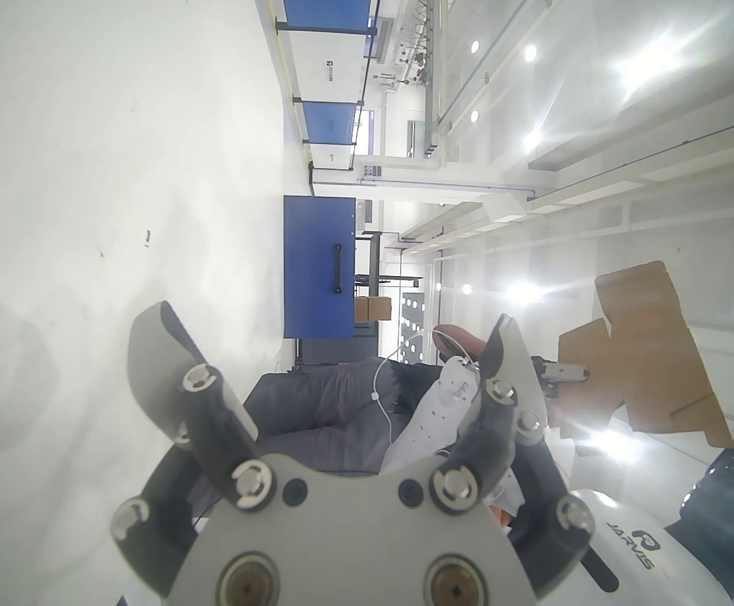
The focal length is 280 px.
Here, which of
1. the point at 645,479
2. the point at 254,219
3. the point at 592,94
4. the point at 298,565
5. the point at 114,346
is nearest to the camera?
the point at 298,565

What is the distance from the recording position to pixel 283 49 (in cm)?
311.7

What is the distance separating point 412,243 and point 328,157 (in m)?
3.401

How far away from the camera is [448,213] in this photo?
22.029ft

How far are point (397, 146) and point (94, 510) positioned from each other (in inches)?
278.40

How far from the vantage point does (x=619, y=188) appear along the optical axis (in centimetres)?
390.4

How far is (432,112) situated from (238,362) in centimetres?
688.8

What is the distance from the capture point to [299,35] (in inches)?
115.69

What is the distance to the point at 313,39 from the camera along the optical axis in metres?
2.991

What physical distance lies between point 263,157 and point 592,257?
5.613m

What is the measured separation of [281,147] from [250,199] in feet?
1.044

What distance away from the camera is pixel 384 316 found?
3.221ft

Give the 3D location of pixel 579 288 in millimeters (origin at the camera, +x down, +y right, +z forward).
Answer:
(-234, 3743, 4459)

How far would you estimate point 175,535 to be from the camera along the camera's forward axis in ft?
0.216

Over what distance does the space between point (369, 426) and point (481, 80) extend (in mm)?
6336

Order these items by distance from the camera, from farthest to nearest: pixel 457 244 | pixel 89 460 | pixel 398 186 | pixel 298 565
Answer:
1. pixel 457 244
2. pixel 398 186
3. pixel 89 460
4. pixel 298 565

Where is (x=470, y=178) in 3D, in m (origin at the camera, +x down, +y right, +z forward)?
(-2.536, 2.328, 5.511)

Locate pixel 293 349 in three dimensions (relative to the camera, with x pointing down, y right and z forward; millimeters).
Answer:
(726, -975, 4272)

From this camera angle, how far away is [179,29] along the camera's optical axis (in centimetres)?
20.1

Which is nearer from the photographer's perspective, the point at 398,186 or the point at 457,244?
the point at 398,186

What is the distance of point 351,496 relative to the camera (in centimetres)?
5.8

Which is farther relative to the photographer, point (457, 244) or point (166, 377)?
point (457, 244)

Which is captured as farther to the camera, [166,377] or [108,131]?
[108,131]
